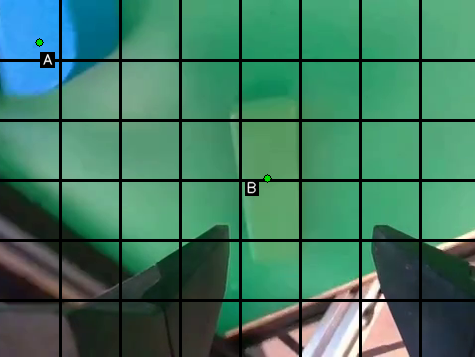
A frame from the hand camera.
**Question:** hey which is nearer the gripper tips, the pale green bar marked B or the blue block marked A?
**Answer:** pale green bar

